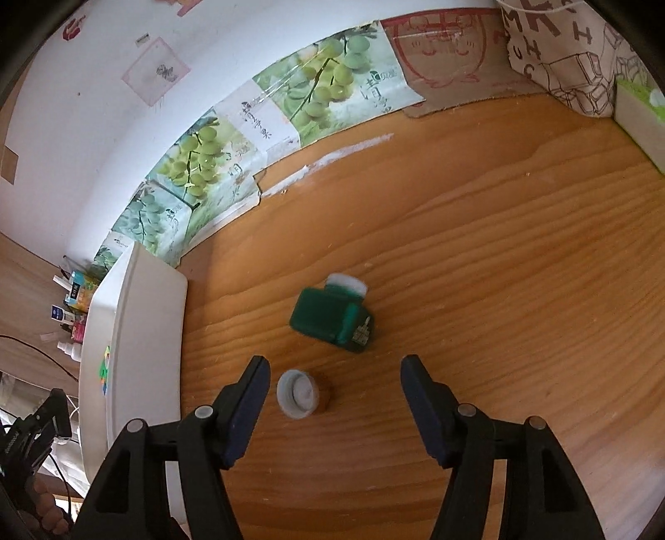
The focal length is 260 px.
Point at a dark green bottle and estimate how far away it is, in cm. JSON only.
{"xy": [331, 314], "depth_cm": 13.0}
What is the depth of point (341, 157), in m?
0.231
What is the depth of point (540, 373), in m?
0.102
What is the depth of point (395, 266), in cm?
16.5
